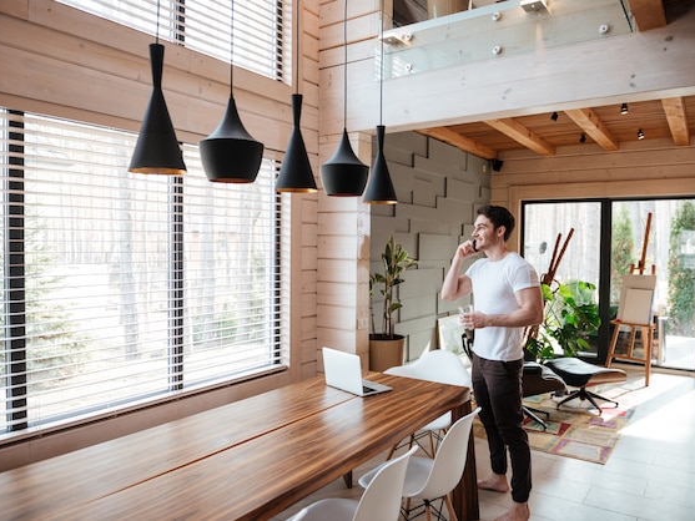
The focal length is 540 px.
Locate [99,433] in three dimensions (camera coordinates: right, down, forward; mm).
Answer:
(-1259, 876, 2734)

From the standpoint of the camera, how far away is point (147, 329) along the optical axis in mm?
3026

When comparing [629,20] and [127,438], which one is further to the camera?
[629,20]

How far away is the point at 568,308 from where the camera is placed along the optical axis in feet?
22.4

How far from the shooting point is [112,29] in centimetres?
274

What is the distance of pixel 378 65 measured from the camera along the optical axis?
388cm

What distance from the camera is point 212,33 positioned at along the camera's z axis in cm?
344

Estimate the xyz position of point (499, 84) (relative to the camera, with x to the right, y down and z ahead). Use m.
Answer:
(0.95, -1.10, 3.42)

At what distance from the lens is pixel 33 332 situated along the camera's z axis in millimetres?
2514

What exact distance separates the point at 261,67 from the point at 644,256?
4.70 m

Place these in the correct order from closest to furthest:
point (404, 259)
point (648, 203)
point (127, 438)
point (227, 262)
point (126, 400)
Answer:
point (127, 438), point (126, 400), point (227, 262), point (404, 259), point (648, 203)

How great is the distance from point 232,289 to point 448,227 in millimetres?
3412

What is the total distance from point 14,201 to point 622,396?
17.6 feet

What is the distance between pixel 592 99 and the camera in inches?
124

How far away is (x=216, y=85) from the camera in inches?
132

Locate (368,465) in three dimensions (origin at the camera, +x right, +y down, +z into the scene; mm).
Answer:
(140, 1366, 3620)

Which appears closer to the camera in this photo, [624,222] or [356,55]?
[356,55]

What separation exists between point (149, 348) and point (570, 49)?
2.97 meters

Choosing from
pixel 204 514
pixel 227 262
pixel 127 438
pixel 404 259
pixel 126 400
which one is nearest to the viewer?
pixel 204 514

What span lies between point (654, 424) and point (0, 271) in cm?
481

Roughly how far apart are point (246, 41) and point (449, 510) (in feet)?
9.79

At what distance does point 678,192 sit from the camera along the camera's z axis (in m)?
6.14
